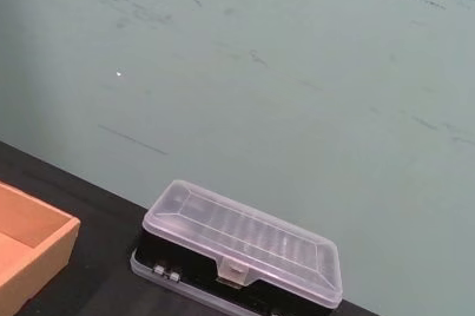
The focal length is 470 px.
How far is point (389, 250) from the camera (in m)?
0.66
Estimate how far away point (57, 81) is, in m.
0.74
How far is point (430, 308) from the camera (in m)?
0.67
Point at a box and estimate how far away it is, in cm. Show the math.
Pixel: (209, 247)
Endpoints: (143, 220), (340, 302)
Size in pixels = sqrt((340 - 143)**2 + (302 - 220)**2) = 213 px
Actual size ~ 15.2 cm
Distance = focal length * actual size / size in pixels = 470 * 15.2 / 213 = 33.5 cm
